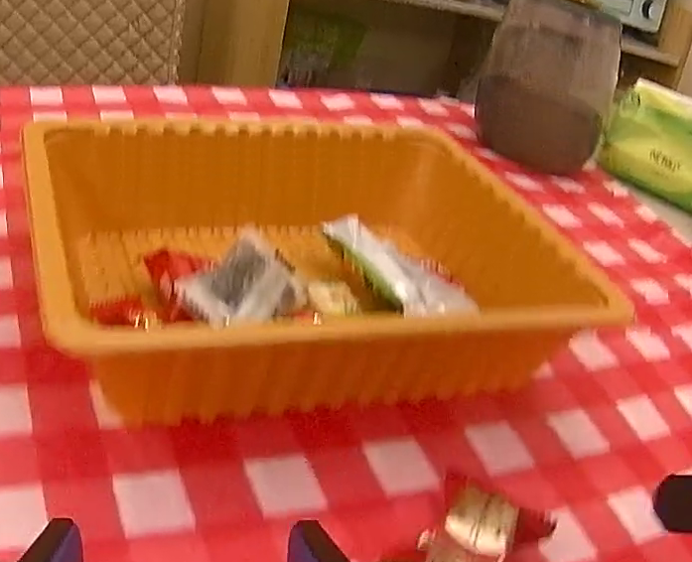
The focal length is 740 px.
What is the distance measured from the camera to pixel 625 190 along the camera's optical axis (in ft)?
2.25

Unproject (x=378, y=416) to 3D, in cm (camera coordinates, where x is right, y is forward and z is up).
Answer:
(1.6, 33.6, -6.1)

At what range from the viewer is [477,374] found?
350 millimetres

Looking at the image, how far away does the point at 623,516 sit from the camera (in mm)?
319

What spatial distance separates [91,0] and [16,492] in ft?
3.34

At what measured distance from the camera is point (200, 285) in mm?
311

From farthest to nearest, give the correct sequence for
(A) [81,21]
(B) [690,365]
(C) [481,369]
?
1. (A) [81,21]
2. (B) [690,365]
3. (C) [481,369]

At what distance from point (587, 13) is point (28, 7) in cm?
84.0

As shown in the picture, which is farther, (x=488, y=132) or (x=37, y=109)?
(x=488, y=132)

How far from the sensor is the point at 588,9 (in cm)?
61.5

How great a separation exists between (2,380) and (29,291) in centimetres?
6.9

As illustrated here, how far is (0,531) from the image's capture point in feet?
0.76

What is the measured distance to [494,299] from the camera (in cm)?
41.9

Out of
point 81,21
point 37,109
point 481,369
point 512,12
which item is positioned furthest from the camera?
point 81,21

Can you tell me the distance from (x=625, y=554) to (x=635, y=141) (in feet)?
1.70

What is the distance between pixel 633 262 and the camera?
1.805ft

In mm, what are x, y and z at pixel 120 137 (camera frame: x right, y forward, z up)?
(-124, 397, 82)

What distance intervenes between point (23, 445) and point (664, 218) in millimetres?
620

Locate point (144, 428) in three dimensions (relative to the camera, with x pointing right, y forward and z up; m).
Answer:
(-0.082, 0.293, -0.061)

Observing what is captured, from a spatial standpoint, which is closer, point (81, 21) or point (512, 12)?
point (512, 12)

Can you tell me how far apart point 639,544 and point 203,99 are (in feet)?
1.64

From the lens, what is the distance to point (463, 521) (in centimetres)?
25.7

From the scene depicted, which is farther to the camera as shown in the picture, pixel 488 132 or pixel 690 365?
pixel 488 132
